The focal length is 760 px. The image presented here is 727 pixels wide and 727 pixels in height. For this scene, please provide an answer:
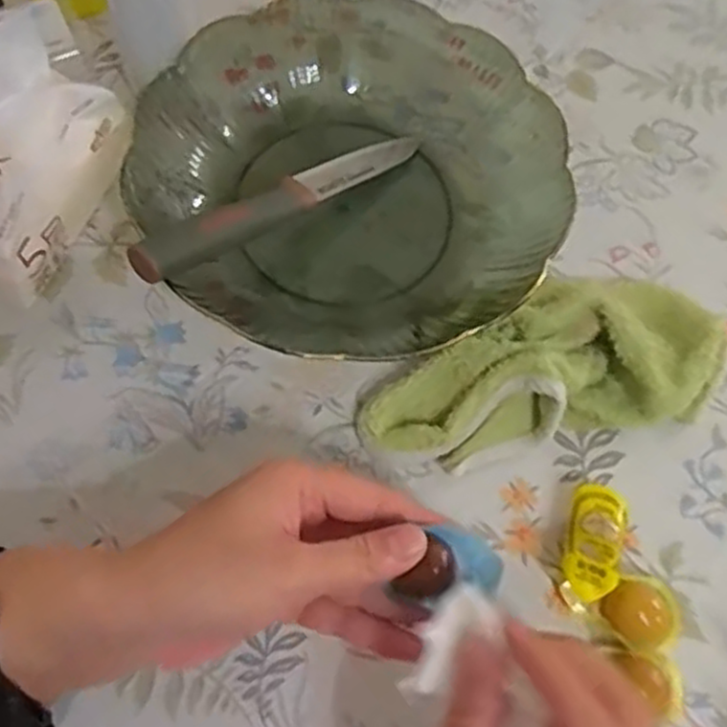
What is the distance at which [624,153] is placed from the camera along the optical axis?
1.637ft

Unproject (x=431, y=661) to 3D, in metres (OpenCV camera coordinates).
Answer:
(0.025, 0.112, 0.303)

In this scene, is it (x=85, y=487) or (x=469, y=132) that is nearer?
(x=85, y=487)

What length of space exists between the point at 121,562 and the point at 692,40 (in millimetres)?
511

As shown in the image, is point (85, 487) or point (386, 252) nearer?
point (85, 487)

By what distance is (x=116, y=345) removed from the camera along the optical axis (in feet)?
1.364

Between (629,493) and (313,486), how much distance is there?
18.0cm

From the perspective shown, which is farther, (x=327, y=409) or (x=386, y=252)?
(x=386, y=252)

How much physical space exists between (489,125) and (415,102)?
5.5 centimetres

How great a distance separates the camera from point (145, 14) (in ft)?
1.372

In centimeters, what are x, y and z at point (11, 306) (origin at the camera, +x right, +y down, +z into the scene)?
(-19.9, -3.3, 41.8)

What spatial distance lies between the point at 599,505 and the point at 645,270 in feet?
0.508

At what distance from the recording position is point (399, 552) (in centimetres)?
31.6

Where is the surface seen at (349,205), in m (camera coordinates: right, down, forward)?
(-0.009, -0.098, 0.466)

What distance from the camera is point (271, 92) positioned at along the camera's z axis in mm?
481

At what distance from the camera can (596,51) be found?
533 mm

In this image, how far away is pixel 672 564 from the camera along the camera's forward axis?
0.401 meters

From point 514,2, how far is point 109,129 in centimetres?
31.2

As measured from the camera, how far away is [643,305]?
1.422 feet

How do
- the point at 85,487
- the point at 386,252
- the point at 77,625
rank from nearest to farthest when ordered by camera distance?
the point at 77,625 < the point at 85,487 < the point at 386,252

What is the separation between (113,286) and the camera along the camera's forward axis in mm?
430

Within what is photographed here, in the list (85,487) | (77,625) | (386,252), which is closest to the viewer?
(77,625)

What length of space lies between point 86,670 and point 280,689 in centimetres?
10.0
